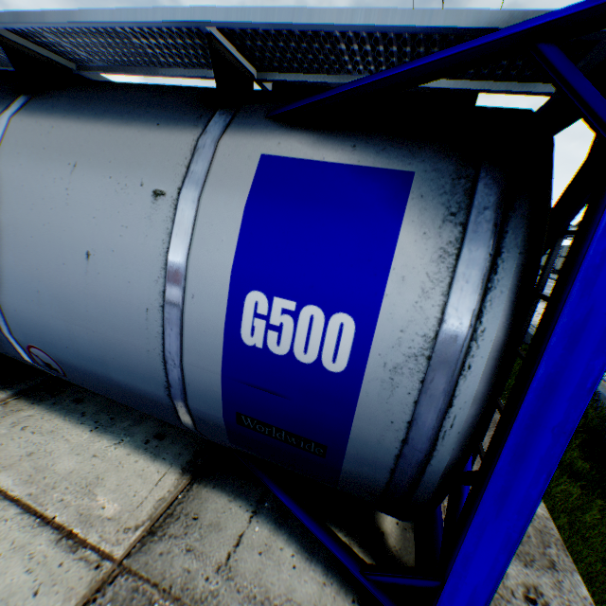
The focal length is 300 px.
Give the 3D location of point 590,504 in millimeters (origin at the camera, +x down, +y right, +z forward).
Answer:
(2458, 3510, 3701)

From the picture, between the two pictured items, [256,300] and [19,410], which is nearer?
[256,300]

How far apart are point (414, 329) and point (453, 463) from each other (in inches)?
26.7

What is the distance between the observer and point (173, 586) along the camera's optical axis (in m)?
1.74

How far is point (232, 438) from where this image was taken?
200 cm

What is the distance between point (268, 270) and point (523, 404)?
1217mm

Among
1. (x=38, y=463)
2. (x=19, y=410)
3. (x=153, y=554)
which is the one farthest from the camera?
(x=19, y=410)

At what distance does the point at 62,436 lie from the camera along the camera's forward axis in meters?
2.60

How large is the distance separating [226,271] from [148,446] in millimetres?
2043

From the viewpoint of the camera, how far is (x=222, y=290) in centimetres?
157

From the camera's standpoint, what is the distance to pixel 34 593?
1618mm

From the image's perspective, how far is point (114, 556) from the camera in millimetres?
1836

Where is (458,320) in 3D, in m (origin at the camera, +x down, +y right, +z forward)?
(0.07, 0.64, 1.25)

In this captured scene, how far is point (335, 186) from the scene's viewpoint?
1.42 meters

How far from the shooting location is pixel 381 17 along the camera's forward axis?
1235 mm

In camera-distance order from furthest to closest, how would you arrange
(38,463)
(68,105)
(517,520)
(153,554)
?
(38,463), (68,105), (153,554), (517,520)

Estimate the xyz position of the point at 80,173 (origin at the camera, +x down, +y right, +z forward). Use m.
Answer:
(-0.77, -1.33, 1.81)

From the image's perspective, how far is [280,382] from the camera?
1583 mm

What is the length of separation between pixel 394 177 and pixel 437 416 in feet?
3.56

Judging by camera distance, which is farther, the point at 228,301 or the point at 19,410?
the point at 19,410

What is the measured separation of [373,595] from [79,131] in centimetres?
339

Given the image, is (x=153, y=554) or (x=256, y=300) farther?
(x=153, y=554)

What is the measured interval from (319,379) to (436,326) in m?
0.60
